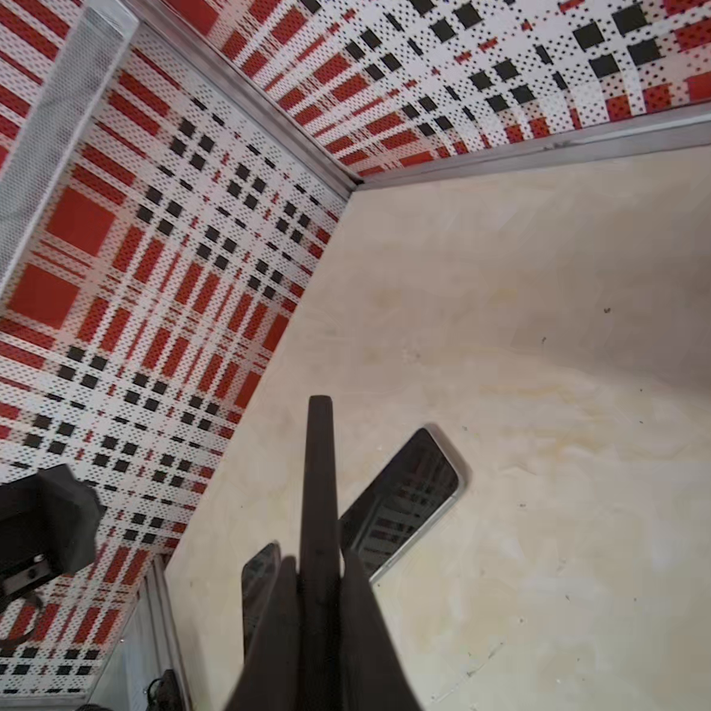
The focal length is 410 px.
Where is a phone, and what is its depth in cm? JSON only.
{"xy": [420, 482], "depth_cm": 36.4}
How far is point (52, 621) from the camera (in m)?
0.692
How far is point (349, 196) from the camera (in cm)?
74.9
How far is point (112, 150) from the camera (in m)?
0.583
